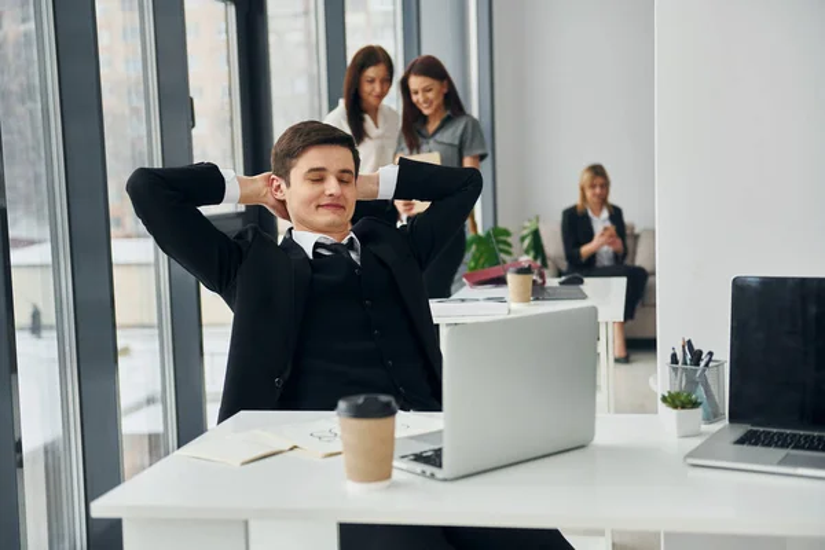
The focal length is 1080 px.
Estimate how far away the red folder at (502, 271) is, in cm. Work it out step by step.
Edges: (462, 275), (544, 274)
Physical size: about 31.0 cm
Apparent size = sqrt((544 - 462)^2 + (275 - 274)^2) = 82 px
Distance from the camera = focal length * physical size / apparent size = 1080 * 31.0 / 82 = 408.3 cm
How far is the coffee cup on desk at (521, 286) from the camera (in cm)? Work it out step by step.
Edges: (523, 264), (523, 303)
Physical size: about 12.7 cm
Apparent size = 303 - 264 = 39 px
Distance from the camera = focal length * physical size / apparent size = 1080 * 12.7 / 39 = 351.7 cm
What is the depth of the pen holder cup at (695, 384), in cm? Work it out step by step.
Edges: (713, 359), (713, 423)
Physical size: about 10.8 cm
Apparent size = 423 - 359 = 64 px
Distance from the camera = focal length * physical size / apparent size = 1080 * 10.8 / 64 = 182.2 cm
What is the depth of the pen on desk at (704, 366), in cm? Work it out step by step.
Edges: (712, 351), (697, 378)
Physical size: about 5.3 cm
Apparent size = sqrt((712 - 697)^2 + (378 - 351)^2) = 31 px
Distance from the camera = focal length * physical size / apparent size = 1080 * 5.3 / 31 = 184.6 cm
